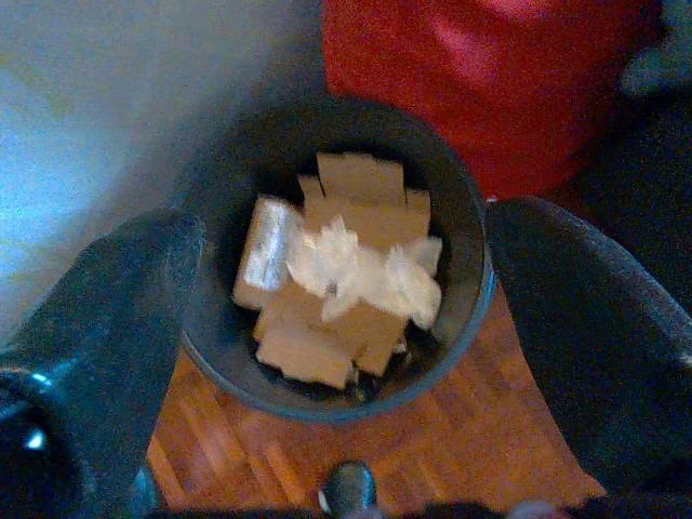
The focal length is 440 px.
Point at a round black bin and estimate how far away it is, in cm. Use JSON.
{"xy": [273, 146], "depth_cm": 45.1}
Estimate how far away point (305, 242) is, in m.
0.528
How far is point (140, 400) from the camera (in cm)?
7.4
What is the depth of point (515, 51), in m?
0.346
